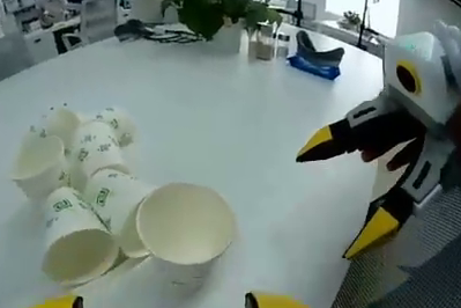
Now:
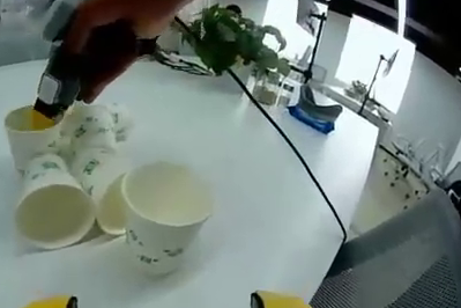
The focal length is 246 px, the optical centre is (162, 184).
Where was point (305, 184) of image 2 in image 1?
hidden
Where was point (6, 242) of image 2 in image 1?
[42, 286]
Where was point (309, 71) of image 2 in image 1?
[298, 11]
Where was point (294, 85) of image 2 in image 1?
[288, 33]
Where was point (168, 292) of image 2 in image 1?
[204, 302]
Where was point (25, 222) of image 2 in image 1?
[52, 270]
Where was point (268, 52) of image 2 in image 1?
[255, 6]
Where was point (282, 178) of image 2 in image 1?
[298, 146]
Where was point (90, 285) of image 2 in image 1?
out of view
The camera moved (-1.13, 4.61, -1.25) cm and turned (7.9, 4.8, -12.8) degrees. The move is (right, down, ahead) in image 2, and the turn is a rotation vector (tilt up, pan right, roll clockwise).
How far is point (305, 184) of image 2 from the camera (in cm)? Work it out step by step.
Same point in image 1: hidden, so can't triangulate
Depth by eye ≈ 39.1 cm
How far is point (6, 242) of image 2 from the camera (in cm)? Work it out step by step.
Same point in image 1: (42, 286)
Lens distortion: too large to triangulate
Depth by eye ≈ 21.1 cm
